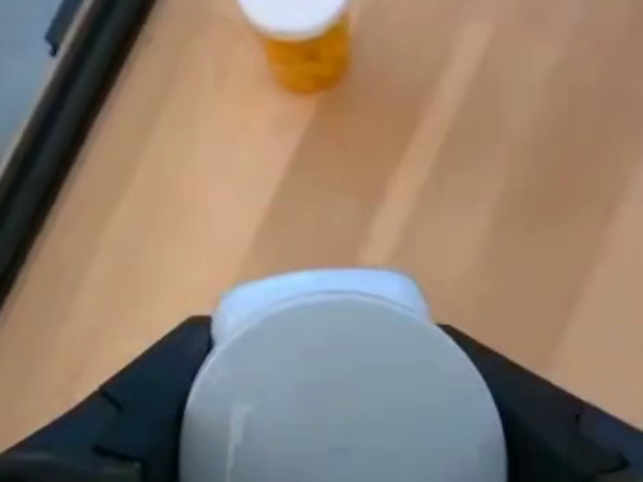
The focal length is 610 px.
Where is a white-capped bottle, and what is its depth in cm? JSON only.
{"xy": [342, 430], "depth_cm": 7.3}
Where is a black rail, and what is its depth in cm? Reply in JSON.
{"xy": [30, 186], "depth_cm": 29.3}
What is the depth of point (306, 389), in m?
0.075
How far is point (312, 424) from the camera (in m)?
0.074
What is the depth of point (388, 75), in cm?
28.7
